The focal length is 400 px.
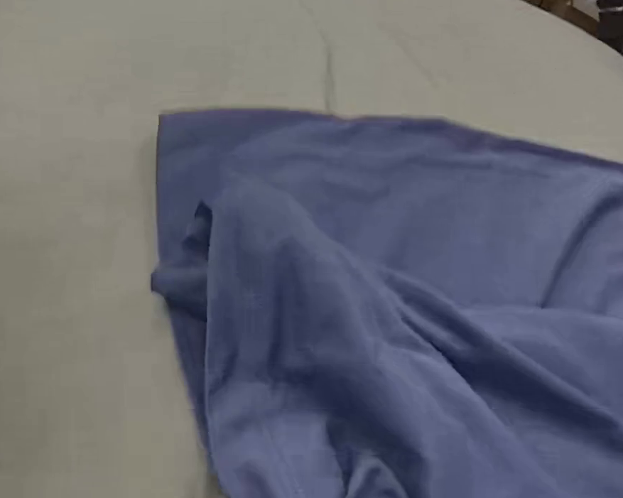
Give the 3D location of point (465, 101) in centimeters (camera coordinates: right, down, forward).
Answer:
(14.1, -14.7, 35.8)

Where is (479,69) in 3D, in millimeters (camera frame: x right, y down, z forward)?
(188, -219, 429)

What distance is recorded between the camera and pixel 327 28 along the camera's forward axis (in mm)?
422

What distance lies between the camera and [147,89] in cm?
29.2

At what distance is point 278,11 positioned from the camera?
17.49 inches

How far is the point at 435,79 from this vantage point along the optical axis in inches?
14.85

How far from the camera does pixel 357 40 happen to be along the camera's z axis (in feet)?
1.342

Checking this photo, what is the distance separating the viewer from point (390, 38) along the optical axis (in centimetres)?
43.5

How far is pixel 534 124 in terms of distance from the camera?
36.7 centimetres

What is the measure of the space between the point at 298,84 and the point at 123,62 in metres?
0.158

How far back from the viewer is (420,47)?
0.433 meters

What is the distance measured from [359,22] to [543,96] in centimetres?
23.3

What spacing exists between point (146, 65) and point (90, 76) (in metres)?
0.049

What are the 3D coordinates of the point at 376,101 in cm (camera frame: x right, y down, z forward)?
(5.1, -12.2, 31.9)

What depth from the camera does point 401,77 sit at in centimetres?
36.2

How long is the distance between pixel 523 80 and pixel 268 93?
1.123ft
